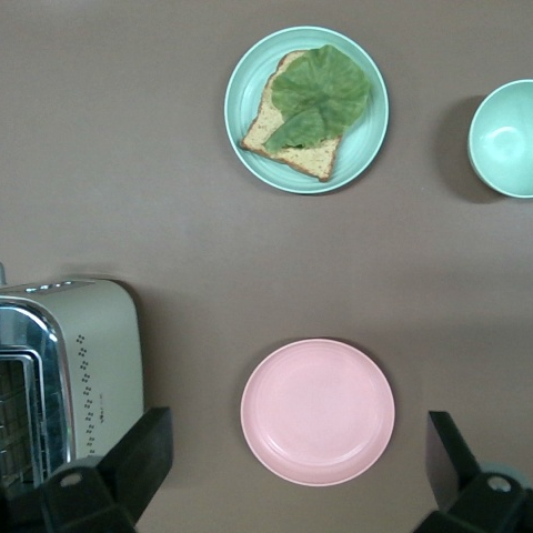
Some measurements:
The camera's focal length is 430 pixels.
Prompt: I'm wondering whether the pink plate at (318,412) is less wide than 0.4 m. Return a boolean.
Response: True

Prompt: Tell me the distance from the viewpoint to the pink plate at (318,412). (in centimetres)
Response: 57.2 cm

